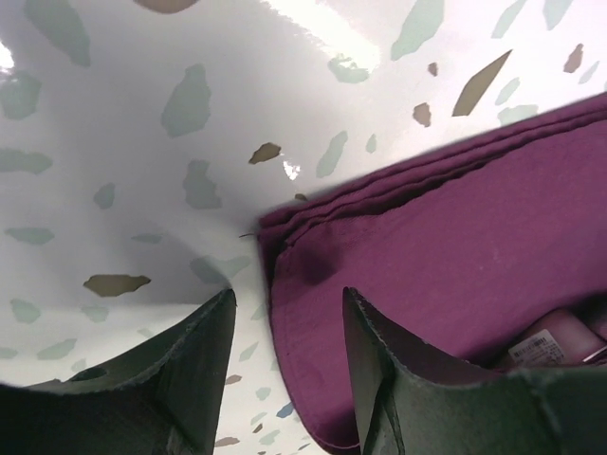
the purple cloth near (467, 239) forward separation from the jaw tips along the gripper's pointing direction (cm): 4.0
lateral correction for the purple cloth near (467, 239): right
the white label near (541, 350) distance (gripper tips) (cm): 28.2
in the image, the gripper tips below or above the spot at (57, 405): above
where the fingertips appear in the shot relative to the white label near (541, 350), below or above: above
